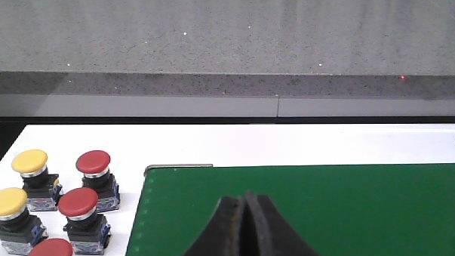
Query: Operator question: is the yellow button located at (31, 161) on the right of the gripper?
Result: Nope.
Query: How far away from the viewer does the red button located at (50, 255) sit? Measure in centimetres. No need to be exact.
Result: Around 33 centimetres.
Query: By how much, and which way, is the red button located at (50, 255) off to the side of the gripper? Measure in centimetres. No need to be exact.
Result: 17 centimetres to the left.
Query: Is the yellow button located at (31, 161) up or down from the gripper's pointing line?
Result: Down.
